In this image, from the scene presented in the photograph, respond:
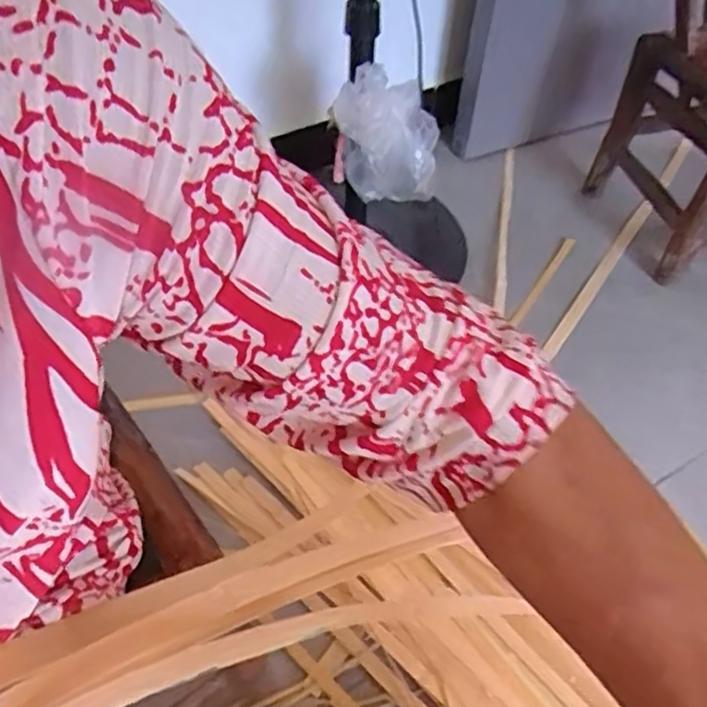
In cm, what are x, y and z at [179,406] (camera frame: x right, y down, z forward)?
(-23.9, 7.3, 95.4)

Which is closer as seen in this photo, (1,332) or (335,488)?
(1,332)

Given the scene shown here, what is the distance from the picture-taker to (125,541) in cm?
36.6

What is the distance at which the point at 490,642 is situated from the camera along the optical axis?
767 millimetres

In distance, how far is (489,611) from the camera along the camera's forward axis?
0.790 meters

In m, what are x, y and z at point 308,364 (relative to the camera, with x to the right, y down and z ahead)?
(-0.015, 0.004, 0.240)

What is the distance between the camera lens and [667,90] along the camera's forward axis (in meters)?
1.187

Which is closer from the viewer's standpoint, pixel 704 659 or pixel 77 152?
pixel 77 152

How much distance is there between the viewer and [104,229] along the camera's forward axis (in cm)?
19.7

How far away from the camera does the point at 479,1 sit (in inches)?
47.71

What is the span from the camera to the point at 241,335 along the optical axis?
0.230m

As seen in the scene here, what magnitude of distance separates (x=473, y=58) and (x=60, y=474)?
49.42 inches

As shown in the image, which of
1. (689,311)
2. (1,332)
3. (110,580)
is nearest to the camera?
(1,332)

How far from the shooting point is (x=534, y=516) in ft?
0.849

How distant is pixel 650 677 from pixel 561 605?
0.121 ft

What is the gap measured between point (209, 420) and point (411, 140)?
48.1 centimetres

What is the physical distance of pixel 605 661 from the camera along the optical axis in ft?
0.838

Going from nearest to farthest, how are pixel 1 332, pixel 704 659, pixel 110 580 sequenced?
pixel 1 332 → pixel 704 659 → pixel 110 580

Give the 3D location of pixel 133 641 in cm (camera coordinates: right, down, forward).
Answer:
(-10.0, 13.0, 31.5)

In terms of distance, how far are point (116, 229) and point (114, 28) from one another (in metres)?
0.053

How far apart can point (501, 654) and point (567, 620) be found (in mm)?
550

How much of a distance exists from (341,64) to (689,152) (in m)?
0.636
